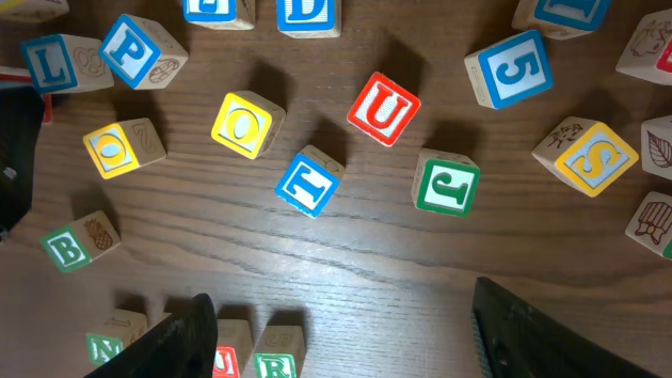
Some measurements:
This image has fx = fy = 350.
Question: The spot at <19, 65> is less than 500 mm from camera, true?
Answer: yes

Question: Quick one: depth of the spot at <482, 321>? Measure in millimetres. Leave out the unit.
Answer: 89

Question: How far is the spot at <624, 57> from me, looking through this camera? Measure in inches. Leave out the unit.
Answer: 7

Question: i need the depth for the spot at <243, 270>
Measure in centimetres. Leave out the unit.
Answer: 26

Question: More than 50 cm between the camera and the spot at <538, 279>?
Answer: no

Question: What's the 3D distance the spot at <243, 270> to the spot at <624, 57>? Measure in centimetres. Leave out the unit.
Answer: 27

